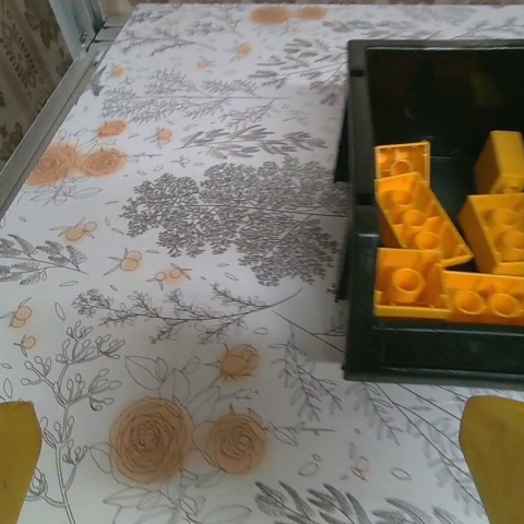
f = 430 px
Measured along the approach axis, the fingertips are short of the black bin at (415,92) by 7.9 inches.
In the wrist camera view, aligning the jaws with the black bin takes a move of 4.0 inches to the right and 2.1 inches up.
